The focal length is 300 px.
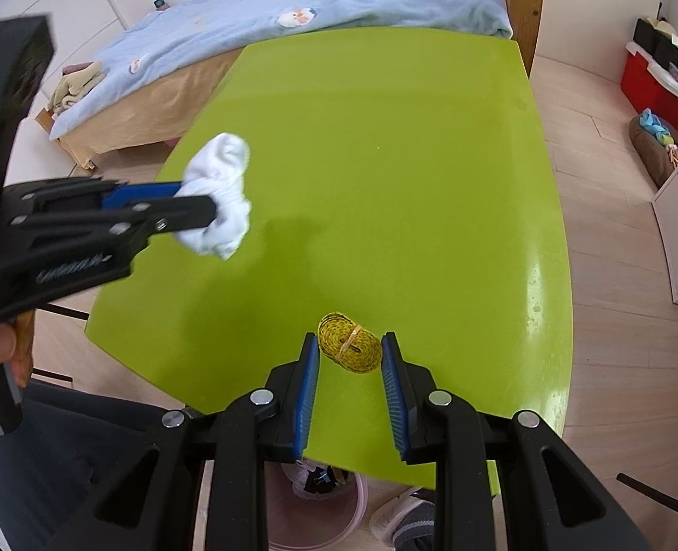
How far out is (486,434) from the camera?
0.216 ft

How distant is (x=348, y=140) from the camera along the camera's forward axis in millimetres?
258

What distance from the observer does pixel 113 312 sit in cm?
23.7

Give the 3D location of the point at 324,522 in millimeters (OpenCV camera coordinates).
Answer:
(-27, 397, 352)

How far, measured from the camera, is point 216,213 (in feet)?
0.49

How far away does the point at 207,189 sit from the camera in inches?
5.79

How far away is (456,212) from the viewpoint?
20.8 cm

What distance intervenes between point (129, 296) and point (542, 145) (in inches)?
17.41

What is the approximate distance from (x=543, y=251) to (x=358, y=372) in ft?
0.57

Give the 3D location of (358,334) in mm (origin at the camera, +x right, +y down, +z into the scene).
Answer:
(8, 24, 120)

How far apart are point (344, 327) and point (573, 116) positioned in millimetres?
1179

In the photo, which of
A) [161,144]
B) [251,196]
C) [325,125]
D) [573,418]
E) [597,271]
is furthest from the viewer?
[161,144]

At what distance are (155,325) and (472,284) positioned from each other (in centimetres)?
25.4

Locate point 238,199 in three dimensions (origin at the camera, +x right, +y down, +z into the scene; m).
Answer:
(-0.057, -0.043, 0.157)

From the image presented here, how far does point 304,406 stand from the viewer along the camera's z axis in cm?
8.1

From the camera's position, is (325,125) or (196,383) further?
(325,125)

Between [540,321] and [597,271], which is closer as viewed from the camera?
[540,321]

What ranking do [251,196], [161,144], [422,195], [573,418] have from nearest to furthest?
[422,195]
[251,196]
[573,418]
[161,144]

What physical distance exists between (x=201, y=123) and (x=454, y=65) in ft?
1.14

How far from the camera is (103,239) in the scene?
0.08 m

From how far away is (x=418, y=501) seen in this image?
363 mm

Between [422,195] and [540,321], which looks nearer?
[540,321]

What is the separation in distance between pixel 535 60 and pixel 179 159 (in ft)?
4.99
